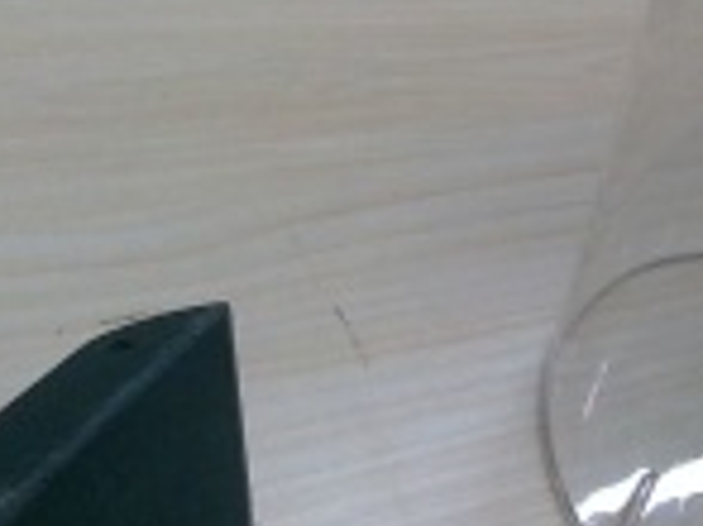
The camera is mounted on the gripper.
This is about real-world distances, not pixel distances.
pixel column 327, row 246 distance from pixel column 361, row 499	74 mm.
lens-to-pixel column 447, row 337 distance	246 mm.
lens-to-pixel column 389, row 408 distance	228 mm.
